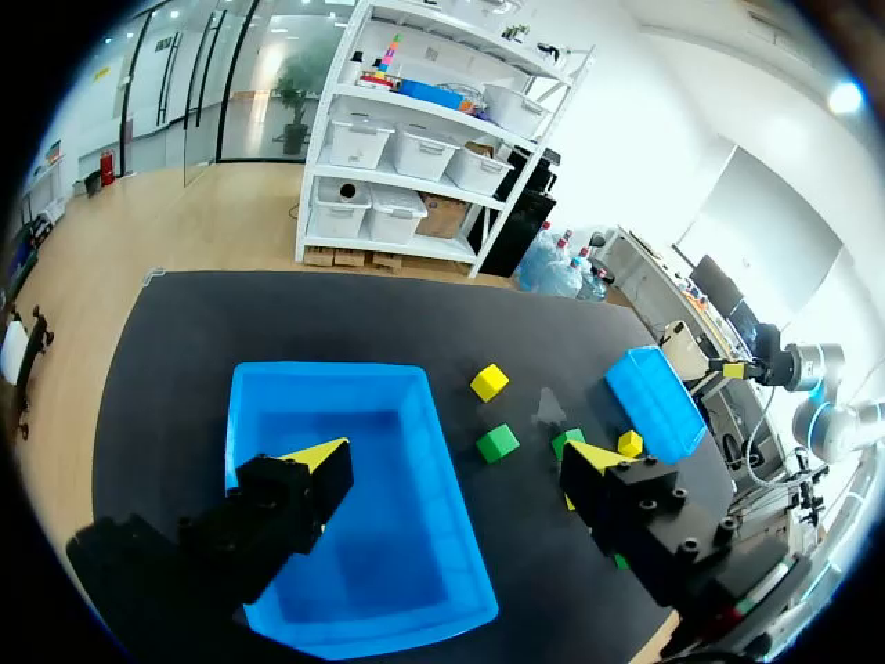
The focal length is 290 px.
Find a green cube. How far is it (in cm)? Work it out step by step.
Location: (499, 441)
Edge pixels: (482, 453), (512, 433)
Size in the image = sqrt((512 - 482)^2 + (453 - 433)^2) = 36 px
Actual size ≈ 3.9 cm
Depth = focal length * actual size / size in the image = 290 * 3.9 / 36 = 31.4 cm
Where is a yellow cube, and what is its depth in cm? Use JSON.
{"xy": [490, 381], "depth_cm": 34.8}
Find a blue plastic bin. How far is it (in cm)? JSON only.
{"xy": [646, 386], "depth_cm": 41.9}
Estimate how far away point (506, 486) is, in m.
0.289
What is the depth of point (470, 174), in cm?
135.1
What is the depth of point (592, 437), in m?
0.388
